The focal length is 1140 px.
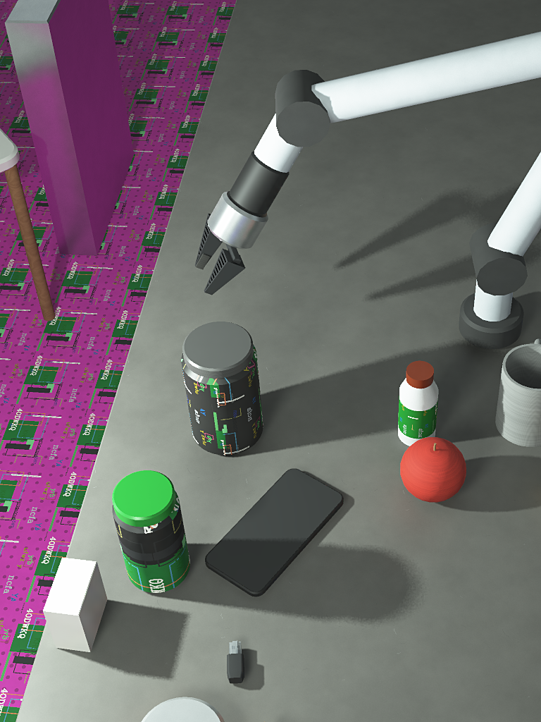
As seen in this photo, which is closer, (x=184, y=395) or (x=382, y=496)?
(x=382, y=496)

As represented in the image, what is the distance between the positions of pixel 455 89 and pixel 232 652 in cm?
61.9

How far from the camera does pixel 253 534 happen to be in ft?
4.008

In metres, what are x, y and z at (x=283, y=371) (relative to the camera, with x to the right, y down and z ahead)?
(0.016, 0.013, 1.400)

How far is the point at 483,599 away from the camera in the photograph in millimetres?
1159

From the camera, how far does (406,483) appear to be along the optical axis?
122.6 cm

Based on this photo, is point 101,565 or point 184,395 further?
point 184,395

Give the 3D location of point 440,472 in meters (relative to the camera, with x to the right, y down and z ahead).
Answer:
(0.179, 0.118, 1.204)

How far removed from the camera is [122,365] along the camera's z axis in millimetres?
2535

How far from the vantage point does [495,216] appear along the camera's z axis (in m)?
1.588

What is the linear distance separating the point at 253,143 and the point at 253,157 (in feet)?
1.549

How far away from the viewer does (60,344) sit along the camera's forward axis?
8.509 ft

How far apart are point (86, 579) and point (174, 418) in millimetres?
286

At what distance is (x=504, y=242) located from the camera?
4.295 ft

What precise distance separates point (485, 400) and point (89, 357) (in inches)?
54.33

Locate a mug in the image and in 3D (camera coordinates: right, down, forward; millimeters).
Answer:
(520, 399), at (273, 42, 1248)

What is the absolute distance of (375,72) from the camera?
122.2cm

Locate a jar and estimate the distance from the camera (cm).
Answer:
(151, 531), 110.6 cm
